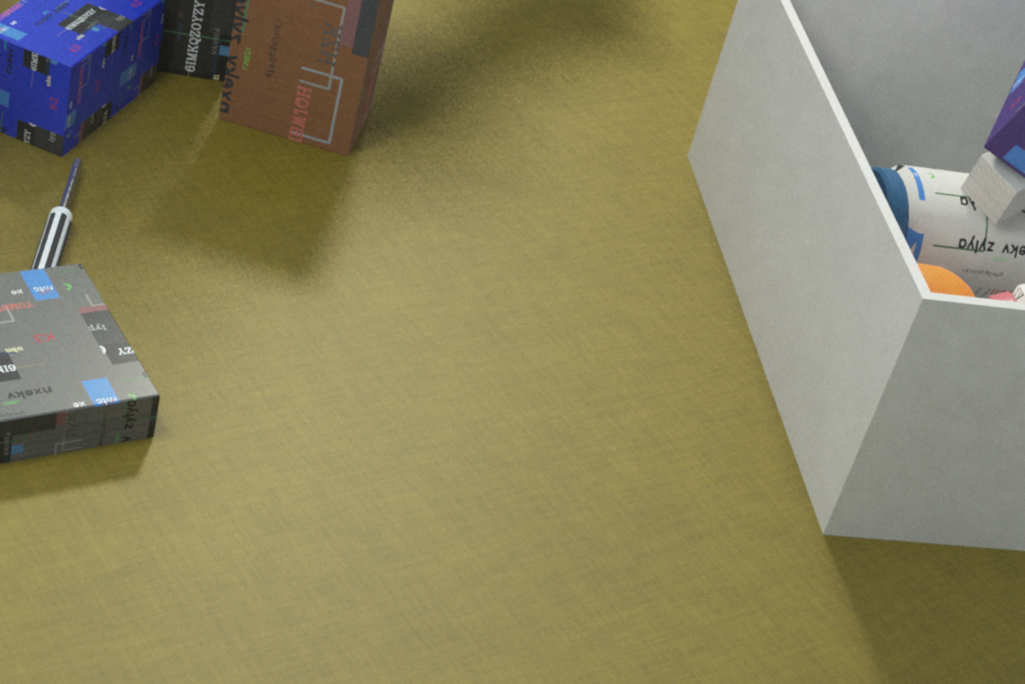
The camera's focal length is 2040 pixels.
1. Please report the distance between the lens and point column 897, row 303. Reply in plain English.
The camera is separated from point column 897, row 303 by 1.100 m.
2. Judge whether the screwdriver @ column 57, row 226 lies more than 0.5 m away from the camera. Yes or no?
yes
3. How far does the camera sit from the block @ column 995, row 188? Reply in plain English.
The photo places the block @ column 995, row 188 at a depth of 1.325 m.
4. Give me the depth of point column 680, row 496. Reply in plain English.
Relative to the camera, point column 680, row 496 sits at a depth of 1.166 m.
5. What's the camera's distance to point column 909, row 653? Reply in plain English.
The camera sees point column 909, row 653 at a depth of 1.103 m.
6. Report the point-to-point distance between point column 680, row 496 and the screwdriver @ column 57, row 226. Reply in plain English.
A straight line from point column 680, row 496 to the screwdriver @ column 57, row 226 would be 0.403 m long.
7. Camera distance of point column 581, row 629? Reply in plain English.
Point column 581, row 629 lies at roughly 1.061 m from the camera.
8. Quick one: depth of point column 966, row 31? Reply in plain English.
Along the camera's viewing axis, point column 966, row 31 is 1.437 m out.
